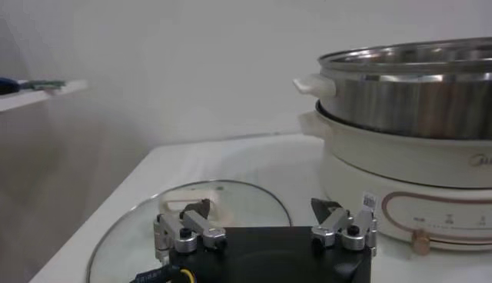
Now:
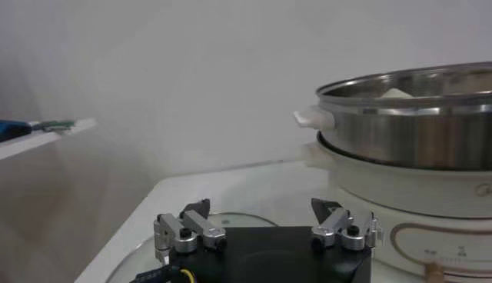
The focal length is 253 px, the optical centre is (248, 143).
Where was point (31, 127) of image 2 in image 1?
[19, 85]
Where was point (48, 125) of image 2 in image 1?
[37, 84]
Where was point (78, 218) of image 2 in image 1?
[72, 182]
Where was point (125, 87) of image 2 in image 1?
[119, 49]
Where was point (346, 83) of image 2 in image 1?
[349, 54]
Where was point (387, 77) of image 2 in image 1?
[392, 49]
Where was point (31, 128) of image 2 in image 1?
[19, 86]
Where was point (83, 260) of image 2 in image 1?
[77, 223]
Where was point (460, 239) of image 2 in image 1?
[449, 207]
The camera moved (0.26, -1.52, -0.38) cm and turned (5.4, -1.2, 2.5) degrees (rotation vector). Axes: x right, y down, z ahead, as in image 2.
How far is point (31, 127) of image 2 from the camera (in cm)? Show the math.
Same point in image 1: (19, 85)
Lens distortion: small
Without the rotation = (19, 85) rotated by (-5.4, 1.2, -2.5) degrees = (30, 120)
Shift in y = 120 - 127 = -7 px, too small to triangulate
Estimated depth ~ 51.3 cm
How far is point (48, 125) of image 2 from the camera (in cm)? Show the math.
Same point in image 1: (37, 84)
Lens distortion: small
Without the rotation = (37, 84) rotated by (-5.4, 1.2, -2.5) degrees = (47, 118)
Shift in y = 118 - 125 = -7 px, too small to triangulate
Estimated depth ~ 51.7 cm
